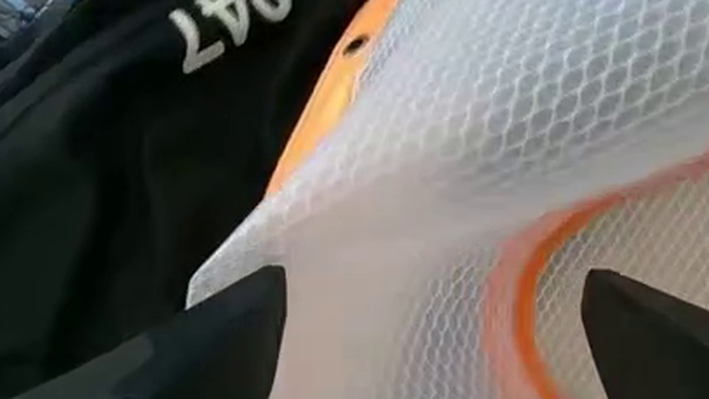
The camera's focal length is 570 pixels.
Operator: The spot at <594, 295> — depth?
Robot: 10.1 cm
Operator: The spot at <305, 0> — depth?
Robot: 29.0 cm
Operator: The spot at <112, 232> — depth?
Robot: 21.1 cm
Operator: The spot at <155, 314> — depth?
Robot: 20.2 cm
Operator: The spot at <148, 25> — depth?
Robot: 24.2 cm
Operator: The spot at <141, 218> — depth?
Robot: 21.5 cm
